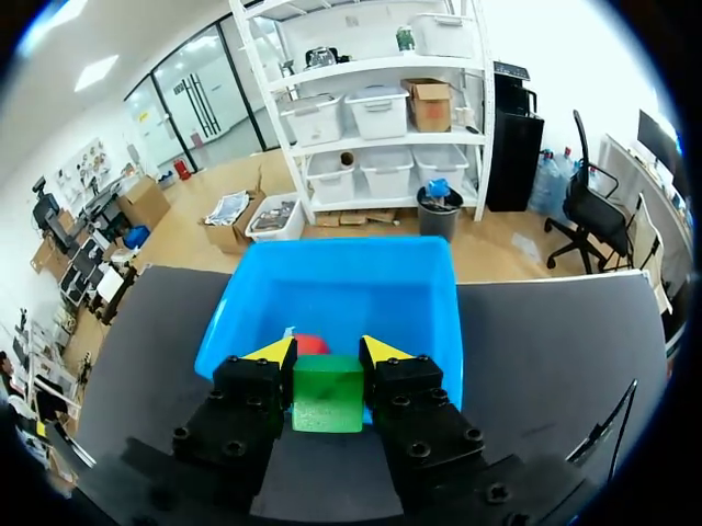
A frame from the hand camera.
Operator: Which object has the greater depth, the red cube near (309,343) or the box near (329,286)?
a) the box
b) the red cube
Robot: a) the box
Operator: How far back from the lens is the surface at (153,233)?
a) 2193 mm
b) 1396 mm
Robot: a) 2193 mm
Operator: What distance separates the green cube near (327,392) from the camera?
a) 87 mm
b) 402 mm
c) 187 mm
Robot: a) 87 mm
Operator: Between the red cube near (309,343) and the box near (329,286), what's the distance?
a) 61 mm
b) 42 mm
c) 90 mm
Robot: c) 90 mm
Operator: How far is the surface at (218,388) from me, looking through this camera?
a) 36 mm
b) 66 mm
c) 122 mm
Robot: b) 66 mm
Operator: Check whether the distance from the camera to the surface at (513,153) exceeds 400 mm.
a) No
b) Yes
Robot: b) Yes
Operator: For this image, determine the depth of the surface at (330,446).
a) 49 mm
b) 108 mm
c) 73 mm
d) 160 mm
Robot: d) 160 mm
